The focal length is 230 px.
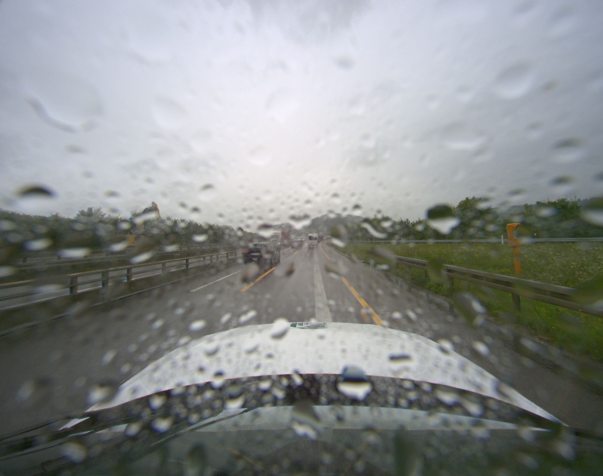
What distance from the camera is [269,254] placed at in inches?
511

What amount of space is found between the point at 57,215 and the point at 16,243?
9816mm

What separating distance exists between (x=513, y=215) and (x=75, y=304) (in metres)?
41.5

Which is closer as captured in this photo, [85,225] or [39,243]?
[39,243]

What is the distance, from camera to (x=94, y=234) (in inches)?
1561

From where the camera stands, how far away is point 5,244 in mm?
26650

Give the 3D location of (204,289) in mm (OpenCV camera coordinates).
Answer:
(-3275, 1674, 7309)

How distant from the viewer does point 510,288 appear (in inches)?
168

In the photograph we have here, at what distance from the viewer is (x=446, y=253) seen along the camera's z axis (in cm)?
1531

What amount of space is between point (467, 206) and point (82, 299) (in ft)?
142

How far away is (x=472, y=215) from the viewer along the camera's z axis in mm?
34382

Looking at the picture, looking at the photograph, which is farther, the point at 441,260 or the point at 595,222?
the point at 595,222

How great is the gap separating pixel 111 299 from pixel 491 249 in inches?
699

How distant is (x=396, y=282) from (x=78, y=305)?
8.62m

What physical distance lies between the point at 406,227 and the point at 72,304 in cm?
5416

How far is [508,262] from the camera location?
32.4ft

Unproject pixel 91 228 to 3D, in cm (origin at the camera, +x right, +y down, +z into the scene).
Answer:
(-3764, -141, 3969)

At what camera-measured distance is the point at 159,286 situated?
7686 millimetres

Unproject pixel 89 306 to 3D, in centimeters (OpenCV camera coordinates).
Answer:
(-509, 163, 532)

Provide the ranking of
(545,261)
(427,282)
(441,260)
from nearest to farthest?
(427,282)
(545,261)
(441,260)

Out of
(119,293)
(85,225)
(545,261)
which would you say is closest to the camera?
(119,293)

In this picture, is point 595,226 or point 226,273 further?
point 595,226

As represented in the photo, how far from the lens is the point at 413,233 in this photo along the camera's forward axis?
4994 centimetres
